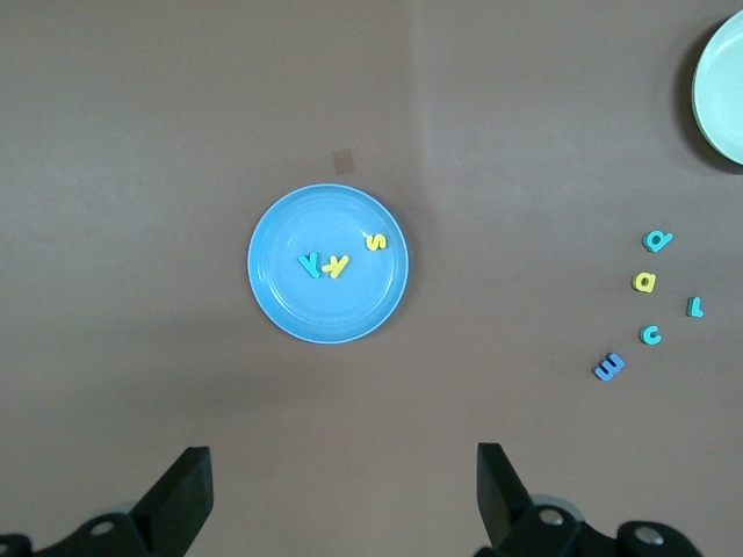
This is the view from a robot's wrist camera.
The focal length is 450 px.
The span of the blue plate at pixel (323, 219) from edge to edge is 20 centimeters.
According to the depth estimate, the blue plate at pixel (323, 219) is 57 centimeters from the camera.
